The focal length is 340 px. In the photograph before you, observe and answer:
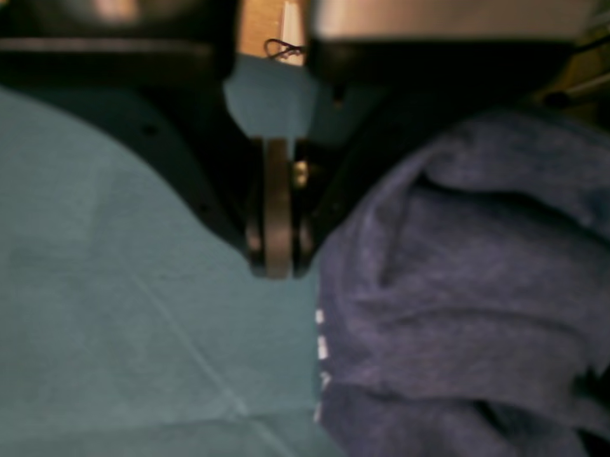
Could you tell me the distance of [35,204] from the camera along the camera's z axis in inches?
5.01

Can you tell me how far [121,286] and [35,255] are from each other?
34 mm

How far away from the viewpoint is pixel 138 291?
0.143 m

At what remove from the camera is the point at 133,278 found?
0.142 m

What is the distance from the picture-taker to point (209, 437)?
156 mm

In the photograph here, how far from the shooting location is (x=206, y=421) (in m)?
0.155

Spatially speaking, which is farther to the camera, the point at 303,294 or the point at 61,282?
the point at 303,294

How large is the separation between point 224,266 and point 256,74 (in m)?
0.095

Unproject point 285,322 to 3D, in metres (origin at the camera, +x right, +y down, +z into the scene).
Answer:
(-0.010, 0.048, 0.170)

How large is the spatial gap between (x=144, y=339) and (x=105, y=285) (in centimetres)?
2.9

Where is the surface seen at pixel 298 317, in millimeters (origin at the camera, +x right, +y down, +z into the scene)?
(-3, 46, 173)

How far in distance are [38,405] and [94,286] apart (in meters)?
0.051

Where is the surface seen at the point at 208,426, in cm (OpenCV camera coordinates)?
(-4.5, 9.3, 15.5)

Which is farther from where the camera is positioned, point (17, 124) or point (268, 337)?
point (268, 337)

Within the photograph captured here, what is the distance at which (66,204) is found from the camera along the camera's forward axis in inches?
5.18

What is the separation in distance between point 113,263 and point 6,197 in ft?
0.153

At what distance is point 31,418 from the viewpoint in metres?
0.127

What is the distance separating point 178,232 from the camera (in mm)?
150

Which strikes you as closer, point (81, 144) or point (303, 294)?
point (81, 144)

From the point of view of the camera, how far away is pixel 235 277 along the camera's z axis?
16.0cm

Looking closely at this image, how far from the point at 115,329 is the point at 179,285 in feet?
0.104
